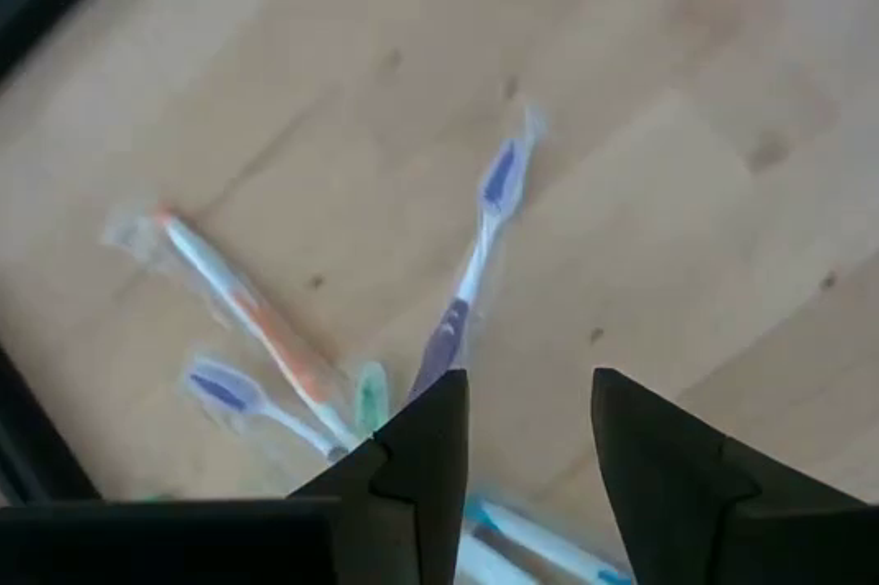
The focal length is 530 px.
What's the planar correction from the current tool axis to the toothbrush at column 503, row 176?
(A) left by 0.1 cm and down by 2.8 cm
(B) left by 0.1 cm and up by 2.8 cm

(B) left by 0.1 cm and up by 2.8 cm

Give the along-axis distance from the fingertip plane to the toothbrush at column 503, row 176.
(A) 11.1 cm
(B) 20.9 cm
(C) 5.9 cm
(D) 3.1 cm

(A) 11.1 cm

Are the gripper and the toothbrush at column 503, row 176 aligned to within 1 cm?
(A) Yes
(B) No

(B) No

